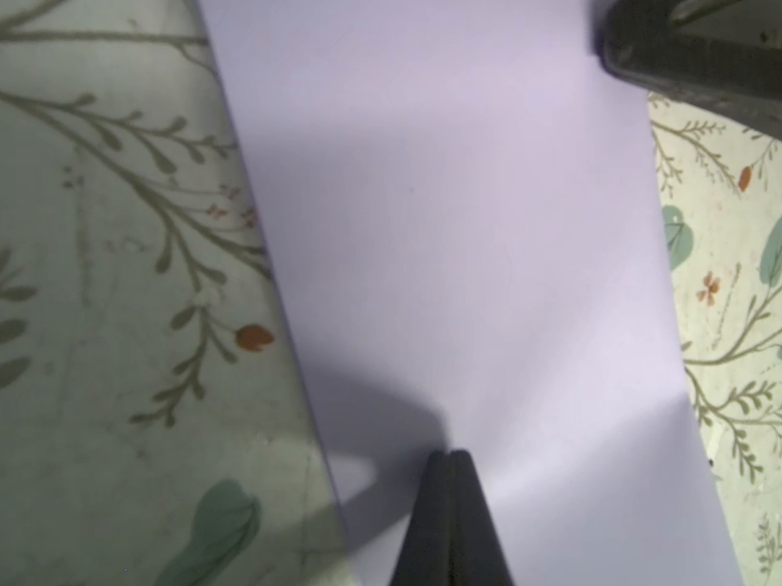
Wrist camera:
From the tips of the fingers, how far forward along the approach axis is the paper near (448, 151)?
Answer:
around 2.5 centimetres
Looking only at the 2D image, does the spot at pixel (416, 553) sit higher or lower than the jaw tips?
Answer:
lower
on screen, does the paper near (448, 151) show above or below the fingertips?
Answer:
above
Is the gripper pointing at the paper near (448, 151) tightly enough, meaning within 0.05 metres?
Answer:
no
